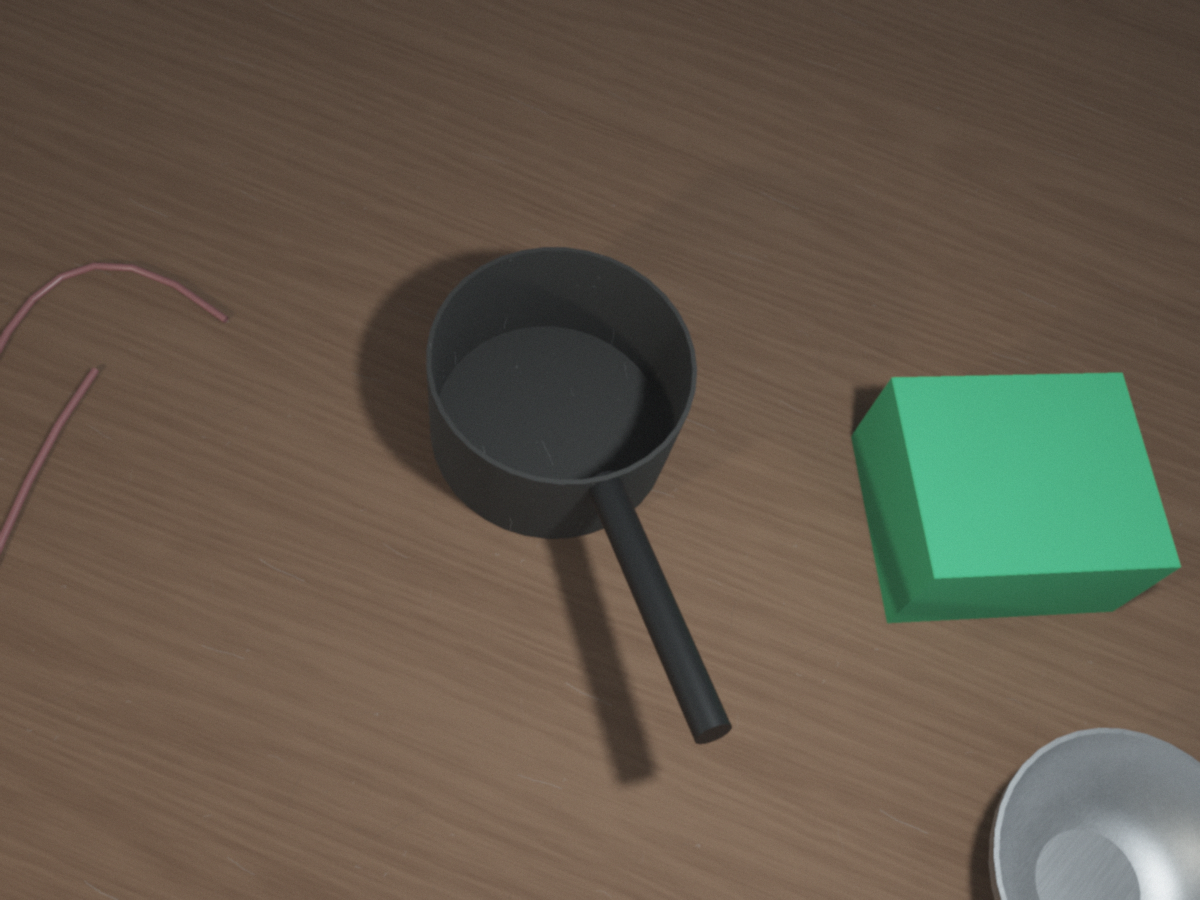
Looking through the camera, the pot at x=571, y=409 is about 87.6 cm away.
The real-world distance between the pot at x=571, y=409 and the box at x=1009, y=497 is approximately 29.5 cm.
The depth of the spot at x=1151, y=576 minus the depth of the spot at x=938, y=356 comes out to -14.1 cm.
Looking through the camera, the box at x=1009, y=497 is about 79.0 cm away.
